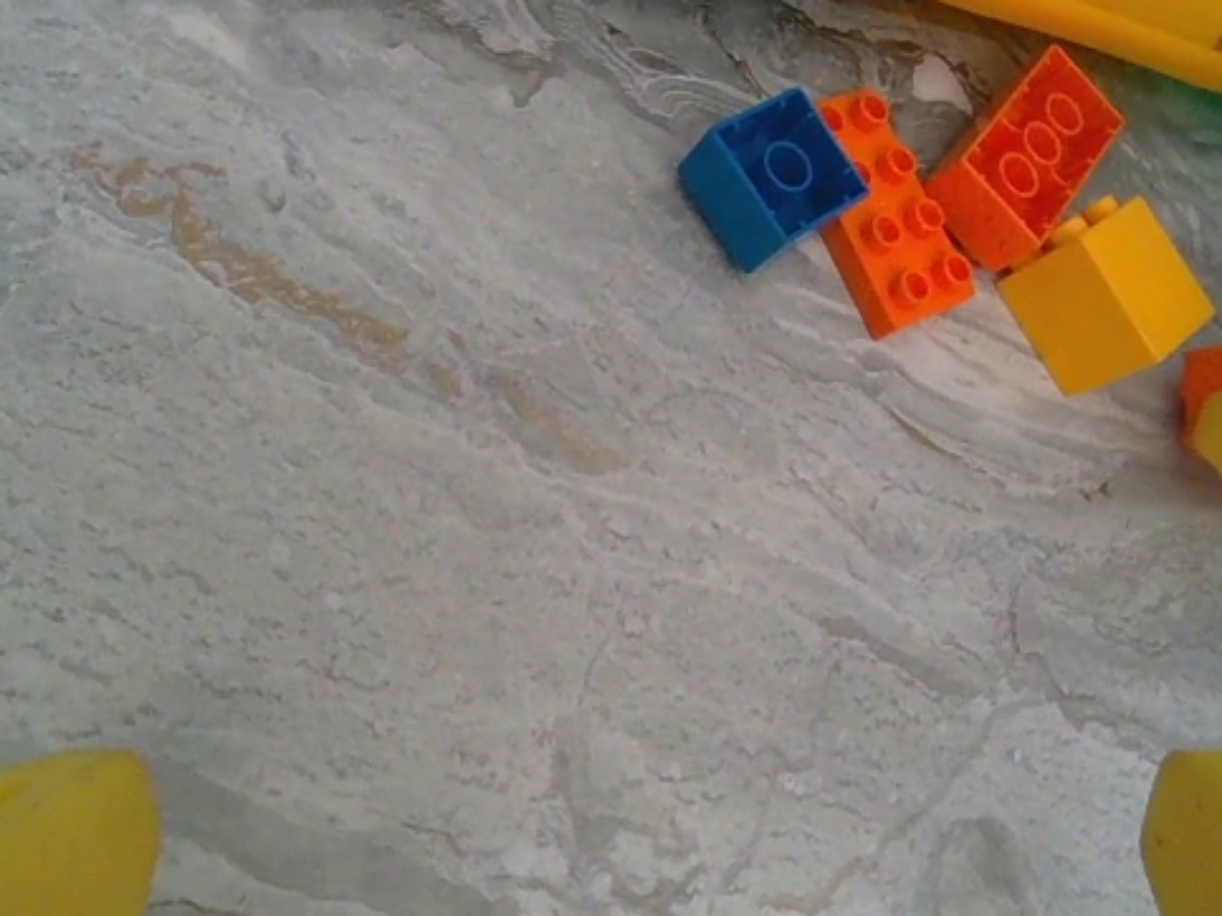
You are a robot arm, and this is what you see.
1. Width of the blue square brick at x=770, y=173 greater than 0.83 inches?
yes
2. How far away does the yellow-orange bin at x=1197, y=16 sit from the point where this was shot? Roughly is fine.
Somewhere near 29 centimeters.
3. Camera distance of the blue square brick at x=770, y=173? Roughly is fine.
23 centimeters, roughly.
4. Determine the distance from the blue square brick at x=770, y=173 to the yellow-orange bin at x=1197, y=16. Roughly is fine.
Roughly 16 centimeters in a straight line.
